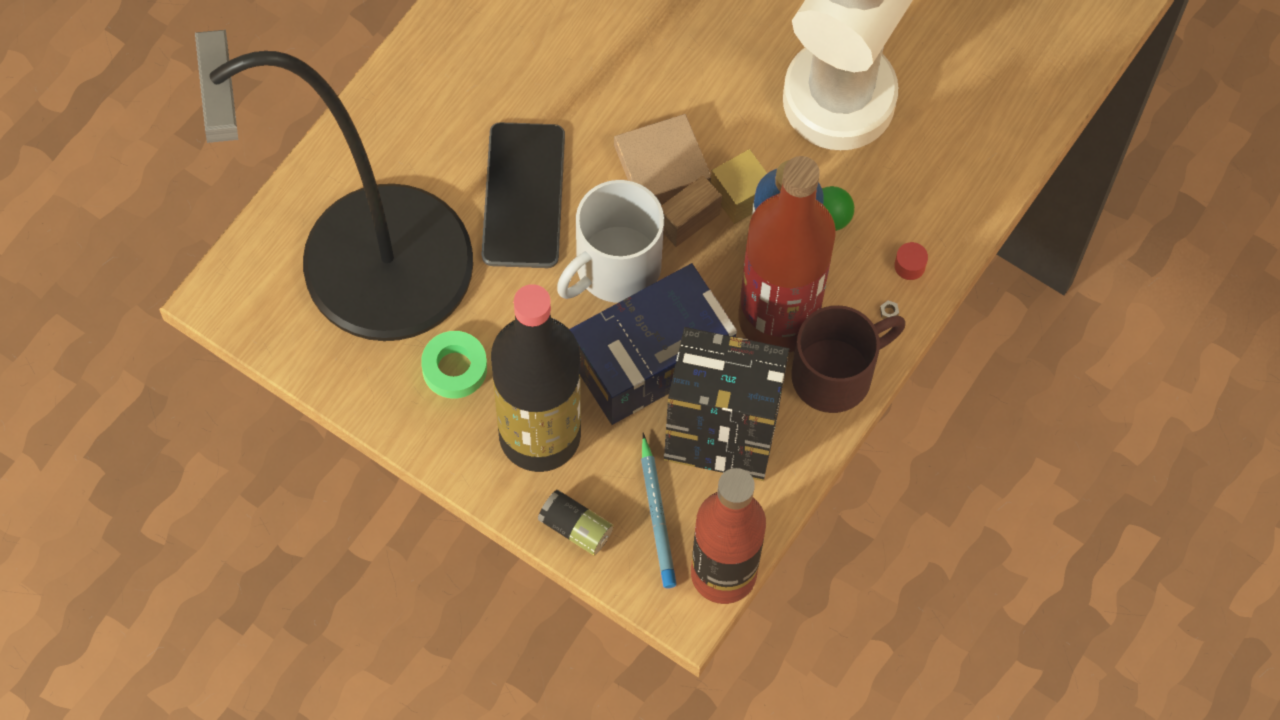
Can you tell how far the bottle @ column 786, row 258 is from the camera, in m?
The distance between the lens and the bottle @ column 786, row 258 is 2.24 m.
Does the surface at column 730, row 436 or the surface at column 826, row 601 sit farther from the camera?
Comparing how far the surface at column 730, row 436 and the surface at column 826, row 601 are from the camera, the farther is the surface at column 826, row 601.
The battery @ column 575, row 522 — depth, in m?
Looking through the camera, the battery @ column 575, row 522 is about 2.32 m away.
